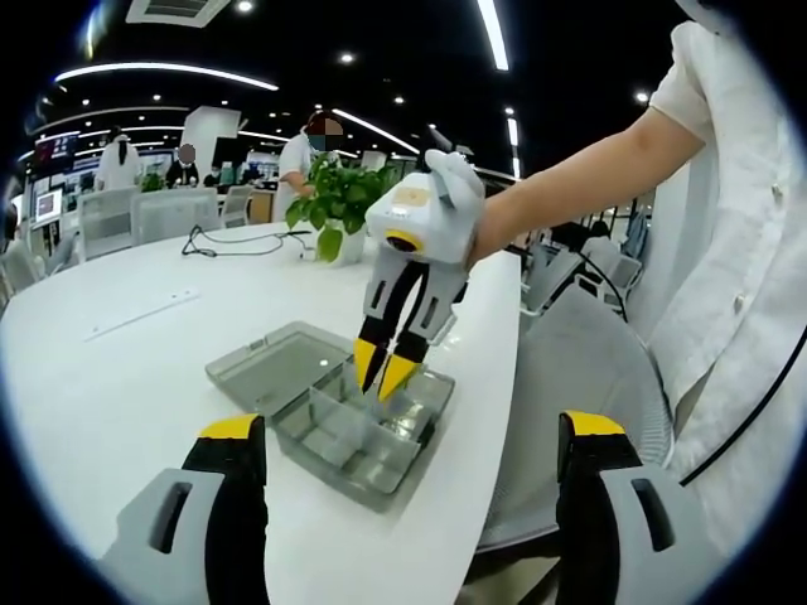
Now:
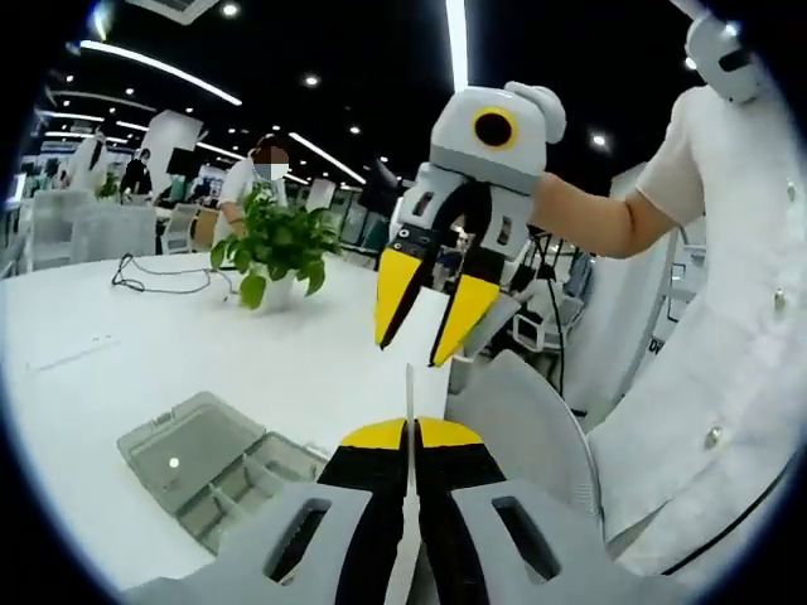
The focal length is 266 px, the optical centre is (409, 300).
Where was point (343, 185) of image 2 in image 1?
[394, 155]
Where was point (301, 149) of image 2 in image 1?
[348, 123]
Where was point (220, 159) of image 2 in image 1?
[264, 143]
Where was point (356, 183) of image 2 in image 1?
[406, 152]
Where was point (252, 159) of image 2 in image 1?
[306, 134]
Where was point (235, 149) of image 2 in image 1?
[278, 132]
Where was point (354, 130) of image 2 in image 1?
[399, 100]
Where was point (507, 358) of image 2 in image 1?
[571, 290]
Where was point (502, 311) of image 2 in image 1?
[560, 270]
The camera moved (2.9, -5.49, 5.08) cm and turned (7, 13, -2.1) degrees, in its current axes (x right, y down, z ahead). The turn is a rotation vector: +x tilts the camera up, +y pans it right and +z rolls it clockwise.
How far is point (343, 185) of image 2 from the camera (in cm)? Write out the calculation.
In image 1: (394, 155)
Lens distortion: too large to triangulate
Depth by eye ≈ 505.0 cm
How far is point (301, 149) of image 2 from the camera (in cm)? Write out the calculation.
In image 1: (348, 123)
Lens distortion: too large to triangulate
Depth by eye ≈ 459.0 cm
